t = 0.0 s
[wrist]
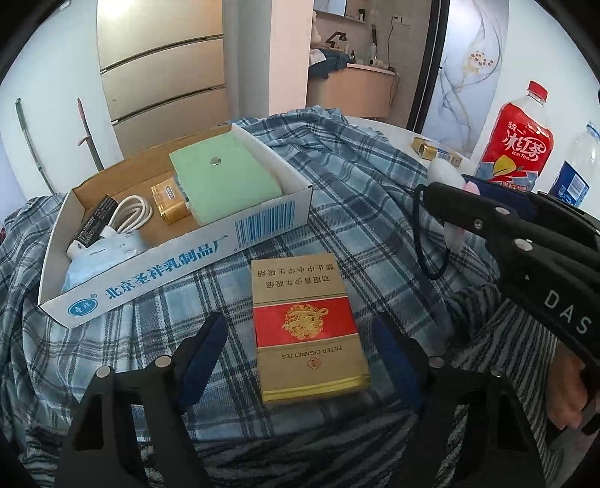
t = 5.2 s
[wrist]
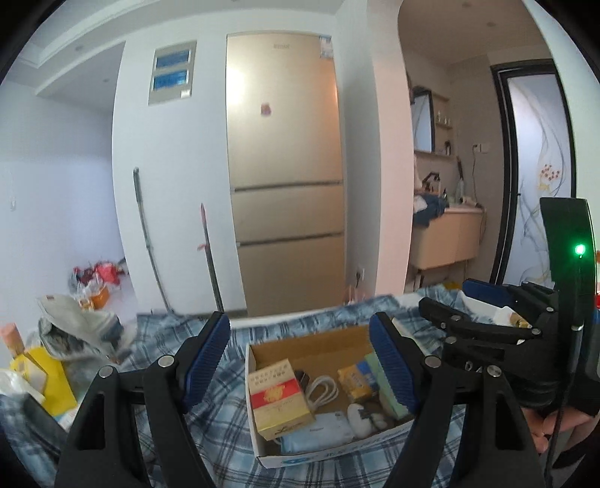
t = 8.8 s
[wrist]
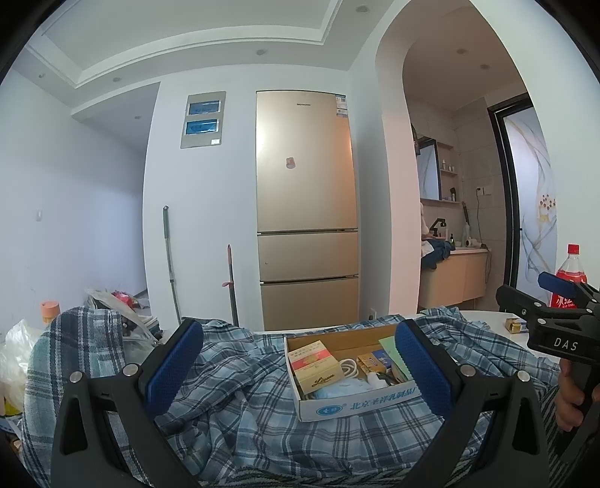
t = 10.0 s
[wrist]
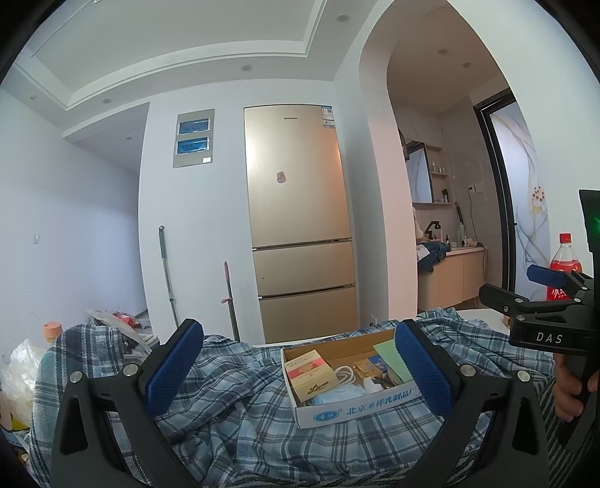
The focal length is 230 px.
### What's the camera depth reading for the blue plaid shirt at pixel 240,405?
approximately 10.2 in

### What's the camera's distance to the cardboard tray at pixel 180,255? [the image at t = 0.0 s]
approximately 5.5 in

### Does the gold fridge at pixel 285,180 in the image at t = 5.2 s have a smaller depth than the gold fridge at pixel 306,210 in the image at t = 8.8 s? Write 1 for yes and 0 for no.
1

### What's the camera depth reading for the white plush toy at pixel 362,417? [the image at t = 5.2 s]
approximately 7.6 in

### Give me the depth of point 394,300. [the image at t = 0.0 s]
approximately 6.2 in

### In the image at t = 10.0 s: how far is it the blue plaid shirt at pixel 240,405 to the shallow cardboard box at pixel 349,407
approximately 5.8 in

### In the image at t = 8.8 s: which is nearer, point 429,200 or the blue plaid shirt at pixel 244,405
the blue plaid shirt at pixel 244,405

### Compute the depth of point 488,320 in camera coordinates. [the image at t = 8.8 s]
approximately 17.6 in

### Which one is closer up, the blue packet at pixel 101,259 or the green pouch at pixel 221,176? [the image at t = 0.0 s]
the blue packet

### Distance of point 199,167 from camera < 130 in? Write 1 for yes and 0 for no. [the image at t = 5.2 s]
1

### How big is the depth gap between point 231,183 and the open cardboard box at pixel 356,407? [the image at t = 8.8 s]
approximately 52.3 in

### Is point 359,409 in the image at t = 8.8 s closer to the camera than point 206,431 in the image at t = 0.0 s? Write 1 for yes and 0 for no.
0

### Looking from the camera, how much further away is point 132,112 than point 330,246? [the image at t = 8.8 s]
approximately 22.0 in

